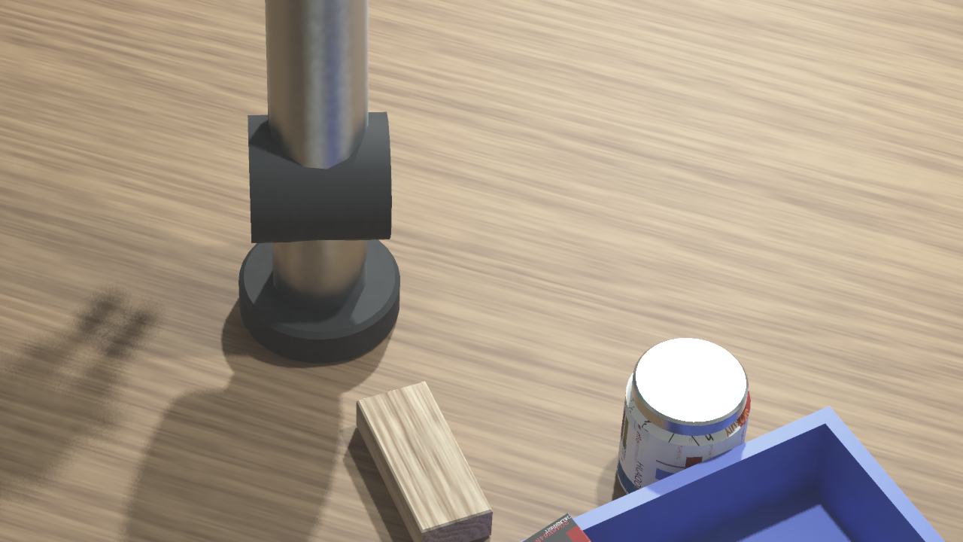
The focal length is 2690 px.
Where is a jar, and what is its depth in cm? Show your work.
Location: (680, 410)
Edges: (621, 428), (745, 374)
Size in pixels = √((745 − 621)² + (428 − 374)²) = 135 px
Real size ≈ 9.7 cm
Depth = focal length × real size / size in pixels = 2690 × 9.7 / 135 = 193.3 cm
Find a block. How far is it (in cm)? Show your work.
Location: (423, 466)
Edges: (387, 486), (460, 449)
Size in pixels = √((460 − 387)² + (486 − 449)²) = 82 px
Real size ≈ 5.9 cm
Depth = focal length × real size / size in pixels = 2690 × 5.9 / 82 = 193.5 cm
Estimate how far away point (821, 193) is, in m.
2.190
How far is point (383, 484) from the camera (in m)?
1.965
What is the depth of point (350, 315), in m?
2.031
